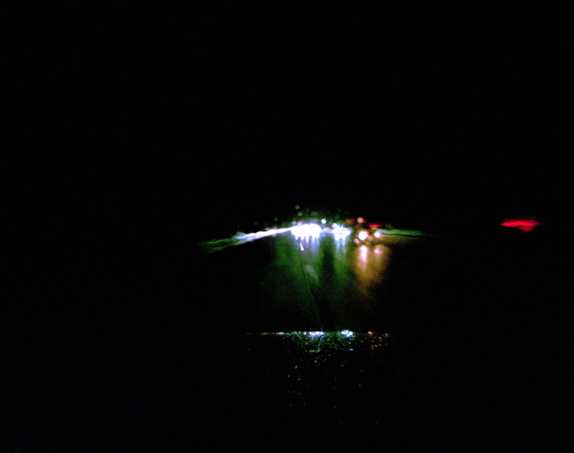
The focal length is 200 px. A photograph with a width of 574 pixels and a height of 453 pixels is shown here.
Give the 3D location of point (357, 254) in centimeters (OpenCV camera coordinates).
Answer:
(398, 147, 1165)

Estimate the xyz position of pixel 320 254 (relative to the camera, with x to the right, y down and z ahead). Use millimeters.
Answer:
(1987, 1521, 12155)

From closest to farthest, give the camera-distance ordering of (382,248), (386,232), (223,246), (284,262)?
(284,262) → (223,246) → (382,248) → (386,232)

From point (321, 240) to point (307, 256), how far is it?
1295cm

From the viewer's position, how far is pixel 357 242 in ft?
63.7

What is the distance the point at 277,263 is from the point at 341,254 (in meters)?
4.33

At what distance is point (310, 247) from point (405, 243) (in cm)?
823

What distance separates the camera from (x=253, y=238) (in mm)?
21047

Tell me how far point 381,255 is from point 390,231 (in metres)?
19.4

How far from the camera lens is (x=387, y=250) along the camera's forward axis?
42.4 feet

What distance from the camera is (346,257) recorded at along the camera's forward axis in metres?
10.6

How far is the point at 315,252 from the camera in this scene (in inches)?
507

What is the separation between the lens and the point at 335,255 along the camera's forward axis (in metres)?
11.4

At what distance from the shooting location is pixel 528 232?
42.8 ft

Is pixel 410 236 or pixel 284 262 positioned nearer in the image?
pixel 284 262

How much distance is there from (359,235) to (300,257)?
34.7 ft

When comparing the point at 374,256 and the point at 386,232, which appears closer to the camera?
the point at 374,256

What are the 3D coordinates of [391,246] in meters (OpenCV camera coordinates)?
(7.63, 1.33, 14.92)

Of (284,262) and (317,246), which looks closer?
(284,262)

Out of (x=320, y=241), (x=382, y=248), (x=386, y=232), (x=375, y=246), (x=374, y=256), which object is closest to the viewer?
(x=374, y=256)

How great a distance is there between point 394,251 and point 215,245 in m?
10.6

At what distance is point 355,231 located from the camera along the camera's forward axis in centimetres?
2004

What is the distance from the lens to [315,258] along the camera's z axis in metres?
10.5
